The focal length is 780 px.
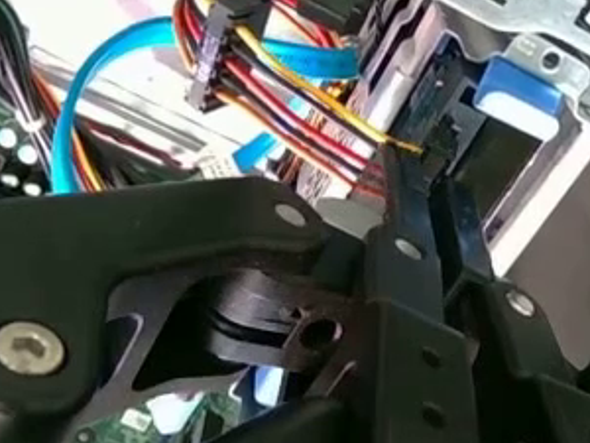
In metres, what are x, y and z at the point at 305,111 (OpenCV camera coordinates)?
(0.002, -0.022, 0.159)

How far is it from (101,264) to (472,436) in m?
0.044

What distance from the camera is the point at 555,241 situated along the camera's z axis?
11.07 inches

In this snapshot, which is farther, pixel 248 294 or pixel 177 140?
pixel 177 140

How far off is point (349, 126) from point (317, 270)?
0.046 m

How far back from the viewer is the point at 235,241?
10.3 centimetres

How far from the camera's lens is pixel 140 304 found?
9.4cm

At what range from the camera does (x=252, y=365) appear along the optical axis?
119 millimetres

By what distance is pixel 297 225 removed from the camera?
115mm

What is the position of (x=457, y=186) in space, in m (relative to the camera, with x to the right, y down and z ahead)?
(0.033, -0.007, 0.156)

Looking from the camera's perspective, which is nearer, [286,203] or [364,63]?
[286,203]

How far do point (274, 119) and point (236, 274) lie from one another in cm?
5.7

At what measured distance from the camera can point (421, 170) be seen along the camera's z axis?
158 millimetres

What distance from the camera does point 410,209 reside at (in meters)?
0.136

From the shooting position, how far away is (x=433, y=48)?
0.159 meters

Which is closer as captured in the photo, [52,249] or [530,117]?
[52,249]

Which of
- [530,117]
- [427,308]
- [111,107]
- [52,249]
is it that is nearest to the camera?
[52,249]

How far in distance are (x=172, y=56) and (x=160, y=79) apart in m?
0.011

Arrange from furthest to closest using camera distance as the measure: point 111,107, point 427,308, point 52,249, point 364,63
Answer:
point 111,107 > point 364,63 > point 427,308 > point 52,249

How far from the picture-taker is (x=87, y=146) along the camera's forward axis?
266 millimetres

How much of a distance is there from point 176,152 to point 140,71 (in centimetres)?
3.5

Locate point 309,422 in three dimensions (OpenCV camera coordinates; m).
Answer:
(0.002, 0.022, 0.083)

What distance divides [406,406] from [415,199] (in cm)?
6.6
